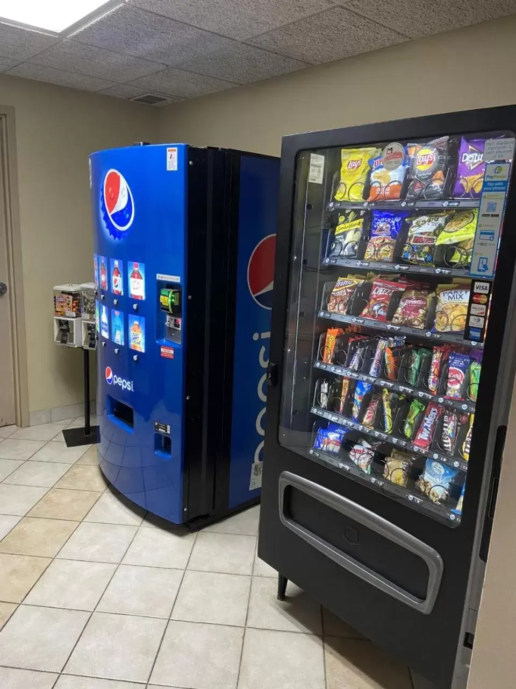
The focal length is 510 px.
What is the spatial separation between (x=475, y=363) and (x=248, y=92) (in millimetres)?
2509

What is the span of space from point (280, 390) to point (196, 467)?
849 millimetres

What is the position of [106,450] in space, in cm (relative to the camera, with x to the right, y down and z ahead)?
(-92, 64, 308)

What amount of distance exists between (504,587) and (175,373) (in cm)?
180

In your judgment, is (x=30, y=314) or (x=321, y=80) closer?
(x=321, y=80)

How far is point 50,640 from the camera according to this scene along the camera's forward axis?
1975 mm

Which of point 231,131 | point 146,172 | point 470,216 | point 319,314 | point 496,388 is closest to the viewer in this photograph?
point 496,388

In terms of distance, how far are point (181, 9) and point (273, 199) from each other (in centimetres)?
91

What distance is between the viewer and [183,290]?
94.6 inches

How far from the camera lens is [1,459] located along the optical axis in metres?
3.42

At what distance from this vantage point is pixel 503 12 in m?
2.04

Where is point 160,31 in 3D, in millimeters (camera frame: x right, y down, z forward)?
(-458, -1469, 2393)

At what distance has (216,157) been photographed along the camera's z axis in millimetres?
2373

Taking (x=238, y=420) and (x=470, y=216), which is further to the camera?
(x=238, y=420)

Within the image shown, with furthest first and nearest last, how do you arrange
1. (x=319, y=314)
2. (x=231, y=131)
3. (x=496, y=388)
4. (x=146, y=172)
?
(x=231, y=131) → (x=146, y=172) → (x=319, y=314) → (x=496, y=388)

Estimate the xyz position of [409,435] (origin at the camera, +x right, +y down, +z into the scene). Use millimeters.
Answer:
(538, 324, 1811)

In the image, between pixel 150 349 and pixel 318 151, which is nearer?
pixel 318 151

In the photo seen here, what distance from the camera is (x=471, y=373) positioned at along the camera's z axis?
1.60 metres

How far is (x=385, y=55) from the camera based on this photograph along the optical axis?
2.54m

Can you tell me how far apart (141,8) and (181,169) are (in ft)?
2.16

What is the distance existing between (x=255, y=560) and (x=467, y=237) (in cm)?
180

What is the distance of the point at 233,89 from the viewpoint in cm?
340

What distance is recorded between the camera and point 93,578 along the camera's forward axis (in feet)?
7.64
